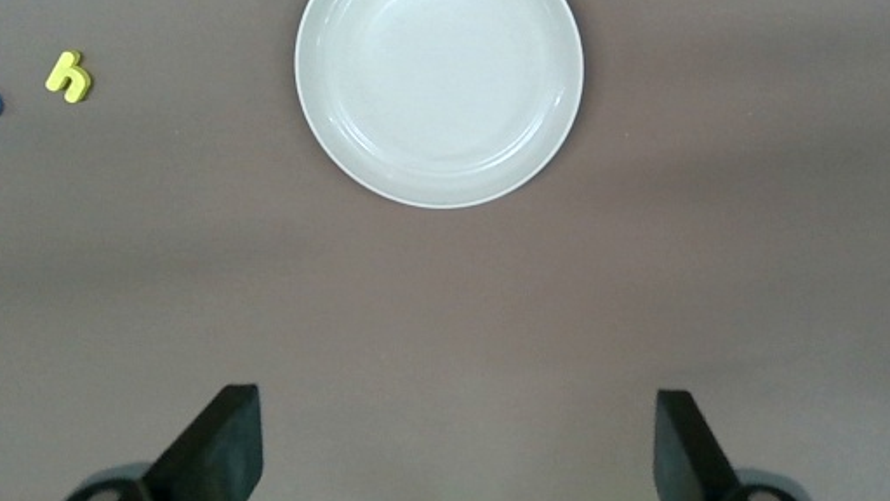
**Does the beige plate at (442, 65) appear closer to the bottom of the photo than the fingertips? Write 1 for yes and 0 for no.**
0.

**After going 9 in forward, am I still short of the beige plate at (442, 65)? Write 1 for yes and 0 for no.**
1

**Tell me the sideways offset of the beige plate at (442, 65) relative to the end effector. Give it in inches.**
Roughly 1.3 in to the left.

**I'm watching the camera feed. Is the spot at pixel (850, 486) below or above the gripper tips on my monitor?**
The spot at pixel (850, 486) appears below the gripper tips in the picture.

